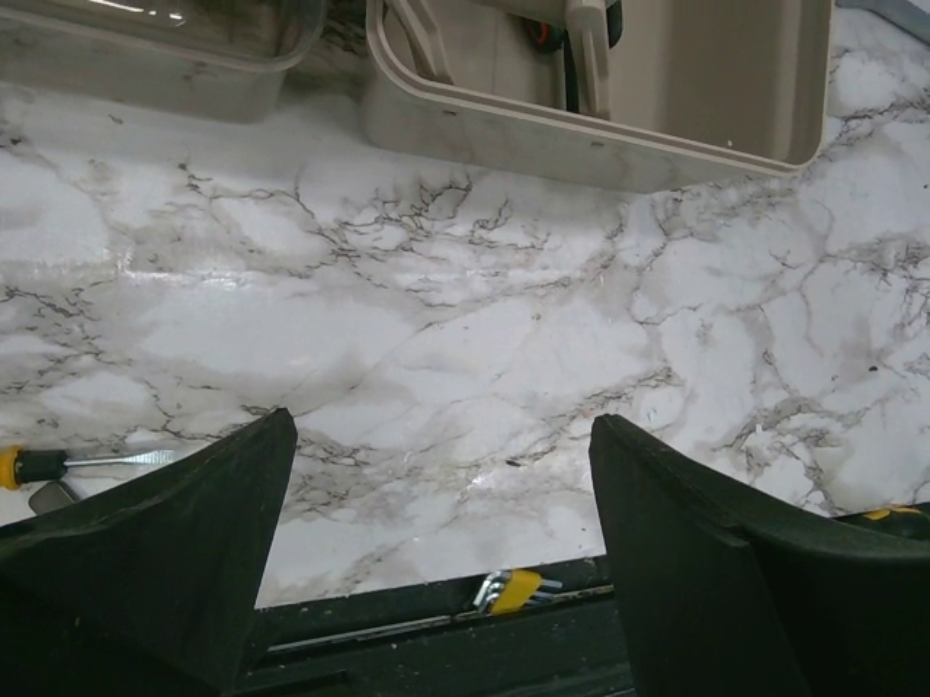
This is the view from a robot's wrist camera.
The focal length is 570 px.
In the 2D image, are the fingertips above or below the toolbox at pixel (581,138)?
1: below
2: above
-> 1
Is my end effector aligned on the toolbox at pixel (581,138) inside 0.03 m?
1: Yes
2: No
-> 2
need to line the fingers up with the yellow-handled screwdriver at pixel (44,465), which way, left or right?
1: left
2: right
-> 1
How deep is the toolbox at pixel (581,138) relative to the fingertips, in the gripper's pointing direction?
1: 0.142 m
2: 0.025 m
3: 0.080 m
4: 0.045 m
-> 1
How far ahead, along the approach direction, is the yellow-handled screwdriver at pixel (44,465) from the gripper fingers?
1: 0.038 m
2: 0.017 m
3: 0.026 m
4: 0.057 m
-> 1
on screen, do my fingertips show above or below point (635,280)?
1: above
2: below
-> 2
